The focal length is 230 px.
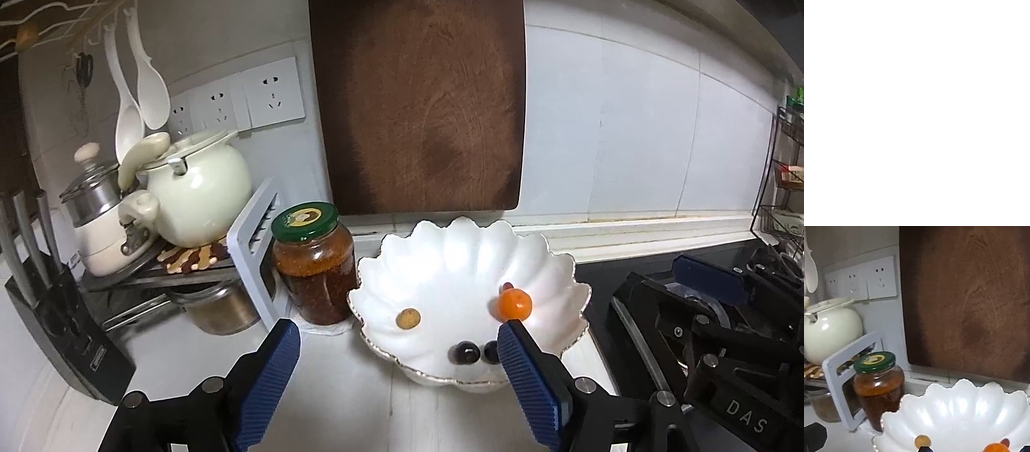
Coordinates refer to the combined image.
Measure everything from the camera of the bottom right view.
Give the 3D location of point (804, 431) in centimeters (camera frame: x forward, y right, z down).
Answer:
(12.9, -7.7, 5.4)

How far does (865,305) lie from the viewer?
56.3 cm

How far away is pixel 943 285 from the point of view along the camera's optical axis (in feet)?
1.329

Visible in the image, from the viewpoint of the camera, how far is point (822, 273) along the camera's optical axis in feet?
2.020

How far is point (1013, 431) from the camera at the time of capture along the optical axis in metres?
0.357

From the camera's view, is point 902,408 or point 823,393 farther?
point 823,393

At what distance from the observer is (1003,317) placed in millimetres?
360

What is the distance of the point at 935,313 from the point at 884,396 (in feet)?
0.581

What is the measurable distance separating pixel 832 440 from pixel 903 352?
25.7 centimetres

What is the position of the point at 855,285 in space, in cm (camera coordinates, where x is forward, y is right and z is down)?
(55.4, -15.8, -13.8)

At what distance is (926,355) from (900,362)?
10.9cm

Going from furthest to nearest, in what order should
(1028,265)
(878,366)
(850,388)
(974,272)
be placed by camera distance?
(850,388), (878,366), (974,272), (1028,265)

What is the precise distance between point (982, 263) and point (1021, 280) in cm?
6.9

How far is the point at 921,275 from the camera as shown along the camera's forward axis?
0.423m

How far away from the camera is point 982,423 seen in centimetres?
40.1

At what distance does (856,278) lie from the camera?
0.545 metres

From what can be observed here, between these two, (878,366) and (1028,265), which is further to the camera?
(878,366)
